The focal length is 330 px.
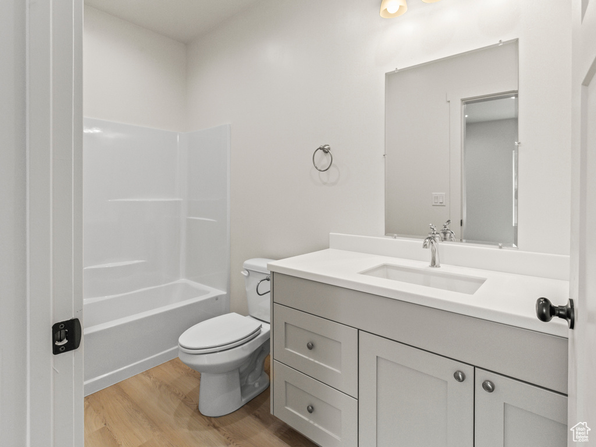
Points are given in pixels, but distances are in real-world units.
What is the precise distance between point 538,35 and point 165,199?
9.04 ft

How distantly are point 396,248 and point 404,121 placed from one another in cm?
66

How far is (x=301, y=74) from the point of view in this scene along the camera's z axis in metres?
2.10

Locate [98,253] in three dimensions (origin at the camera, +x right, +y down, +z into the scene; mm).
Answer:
(-1547, 233, 2527)

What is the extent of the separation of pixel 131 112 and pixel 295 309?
88.4 inches

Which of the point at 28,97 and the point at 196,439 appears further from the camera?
the point at 196,439

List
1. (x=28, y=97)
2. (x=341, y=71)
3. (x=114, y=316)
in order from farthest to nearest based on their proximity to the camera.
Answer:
(x=114, y=316), (x=341, y=71), (x=28, y=97)

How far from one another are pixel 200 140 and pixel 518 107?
2359mm

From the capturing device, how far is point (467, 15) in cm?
147

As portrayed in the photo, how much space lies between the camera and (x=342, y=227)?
1944 mm

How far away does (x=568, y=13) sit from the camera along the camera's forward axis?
1.24 meters

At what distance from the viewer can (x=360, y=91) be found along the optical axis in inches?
72.1

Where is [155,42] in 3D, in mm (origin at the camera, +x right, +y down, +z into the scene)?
(-1223, -1558, 2799)

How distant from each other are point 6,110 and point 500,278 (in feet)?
5.07

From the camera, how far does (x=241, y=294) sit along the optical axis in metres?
2.60

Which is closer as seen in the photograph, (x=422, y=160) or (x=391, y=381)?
(x=391, y=381)

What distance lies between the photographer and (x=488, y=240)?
4.80 feet

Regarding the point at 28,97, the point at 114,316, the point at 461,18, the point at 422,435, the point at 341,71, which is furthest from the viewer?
the point at 114,316

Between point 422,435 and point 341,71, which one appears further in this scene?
point 341,71

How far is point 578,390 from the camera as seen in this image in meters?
0.56

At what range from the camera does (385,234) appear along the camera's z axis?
1.78 m

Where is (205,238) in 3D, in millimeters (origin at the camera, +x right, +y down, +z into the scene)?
(-815, 130, 2859)

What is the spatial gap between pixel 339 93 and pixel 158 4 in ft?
5.22
